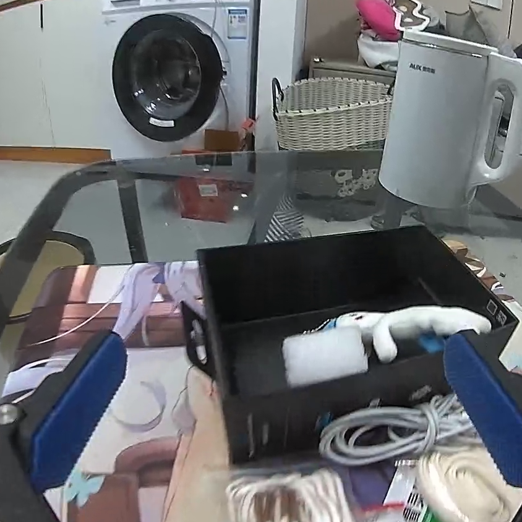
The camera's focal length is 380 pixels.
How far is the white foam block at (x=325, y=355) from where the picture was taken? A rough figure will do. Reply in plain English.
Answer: The white foam block at (x=325, y=355) sits about 6 in away.
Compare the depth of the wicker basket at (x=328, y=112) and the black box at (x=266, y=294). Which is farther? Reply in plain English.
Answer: The wicker basket, by depth.
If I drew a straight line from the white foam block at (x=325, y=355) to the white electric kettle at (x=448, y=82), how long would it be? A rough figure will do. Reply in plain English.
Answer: Just about 15 in.
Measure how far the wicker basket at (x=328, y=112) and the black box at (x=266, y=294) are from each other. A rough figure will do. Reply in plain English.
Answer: Best guess: 35 in.
